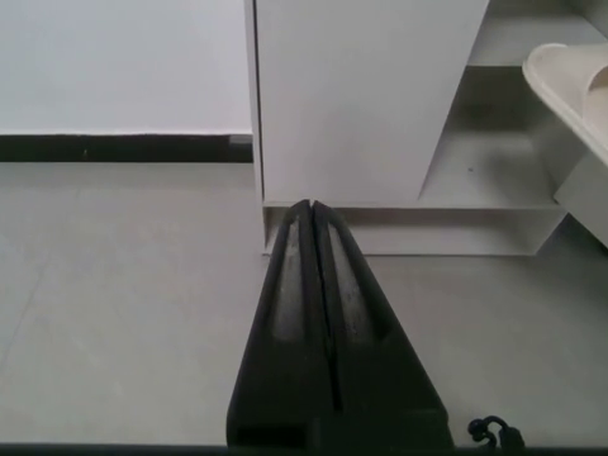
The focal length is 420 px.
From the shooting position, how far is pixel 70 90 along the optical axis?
769mm

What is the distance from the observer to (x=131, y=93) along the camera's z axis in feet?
2.57

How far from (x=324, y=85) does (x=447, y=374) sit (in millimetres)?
476

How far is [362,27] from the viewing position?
46.0cm

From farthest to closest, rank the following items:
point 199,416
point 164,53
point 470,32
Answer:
1. point 164,53
2. point 199,416
3. point 470,32

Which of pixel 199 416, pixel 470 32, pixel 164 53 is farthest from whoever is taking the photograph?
pixel 164 53

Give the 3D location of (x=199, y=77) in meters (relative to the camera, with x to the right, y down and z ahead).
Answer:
(-0.201, -0.286, 0.771)

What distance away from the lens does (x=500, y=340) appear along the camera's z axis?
0.70 meters

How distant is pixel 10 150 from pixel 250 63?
67.6 centimetres

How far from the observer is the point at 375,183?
64.0 centimetres

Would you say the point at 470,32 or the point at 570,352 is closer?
the point at 470,32

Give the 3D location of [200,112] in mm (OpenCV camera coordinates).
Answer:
(-212, -236, 826)

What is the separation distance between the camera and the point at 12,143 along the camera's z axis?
0.83 metres

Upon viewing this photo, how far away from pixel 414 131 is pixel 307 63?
0.18 meters

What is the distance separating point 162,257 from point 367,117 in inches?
17.94

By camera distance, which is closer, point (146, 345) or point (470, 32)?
point (470, 32)

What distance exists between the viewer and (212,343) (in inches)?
26.24

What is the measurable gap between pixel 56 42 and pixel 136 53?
0.14 metres

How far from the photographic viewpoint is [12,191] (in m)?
0.82

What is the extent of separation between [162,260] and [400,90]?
0.51 metres

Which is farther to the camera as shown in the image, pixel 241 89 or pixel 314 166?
pixel 241 89

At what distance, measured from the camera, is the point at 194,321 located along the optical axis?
0.69 meters

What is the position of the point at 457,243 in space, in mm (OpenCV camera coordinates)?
(293, 30, 808)
